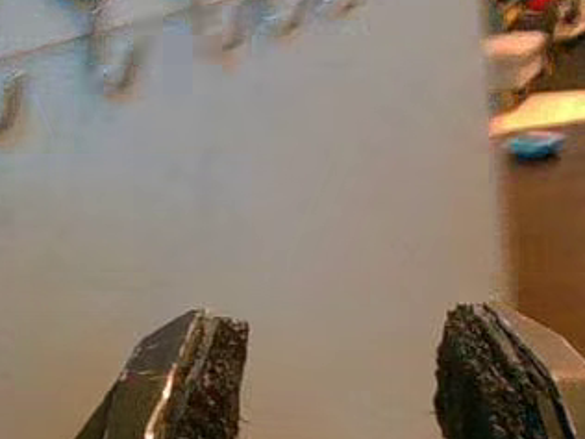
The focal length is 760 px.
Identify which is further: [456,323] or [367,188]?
[367,188]

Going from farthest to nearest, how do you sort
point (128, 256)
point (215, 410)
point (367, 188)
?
1. point (367, 188)
2. point (128, 256)
3. point (215, 410)

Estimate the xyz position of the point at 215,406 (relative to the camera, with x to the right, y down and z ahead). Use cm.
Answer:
(-0.9, 2.2, 8.9)

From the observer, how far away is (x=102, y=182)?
0.221 metres

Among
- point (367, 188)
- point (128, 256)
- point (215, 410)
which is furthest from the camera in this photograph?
point (367, 188)

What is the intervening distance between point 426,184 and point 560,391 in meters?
0.328

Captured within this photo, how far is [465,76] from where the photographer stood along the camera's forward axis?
0.440 meters

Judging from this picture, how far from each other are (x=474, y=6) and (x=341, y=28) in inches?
5.91

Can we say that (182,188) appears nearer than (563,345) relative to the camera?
No

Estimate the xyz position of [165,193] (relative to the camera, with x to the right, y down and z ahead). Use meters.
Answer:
(-0.041, -0.008, 0.244)

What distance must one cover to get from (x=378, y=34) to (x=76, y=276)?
7.92 inches

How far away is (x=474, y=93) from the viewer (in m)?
0.452

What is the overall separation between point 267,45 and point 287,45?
0.014 meters

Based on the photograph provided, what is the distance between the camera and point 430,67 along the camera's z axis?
40.1 centimetres

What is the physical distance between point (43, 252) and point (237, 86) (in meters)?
0.101

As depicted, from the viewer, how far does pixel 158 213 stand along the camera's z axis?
241 millimetres

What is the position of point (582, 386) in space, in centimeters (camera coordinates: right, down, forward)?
(3.1, 1.8, 8.2)

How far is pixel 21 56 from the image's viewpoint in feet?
0.642

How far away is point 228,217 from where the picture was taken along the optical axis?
0.272 metres

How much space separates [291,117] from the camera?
30.0 cm

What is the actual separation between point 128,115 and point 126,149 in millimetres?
10

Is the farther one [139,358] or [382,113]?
[382,113]

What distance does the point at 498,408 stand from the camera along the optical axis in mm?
83
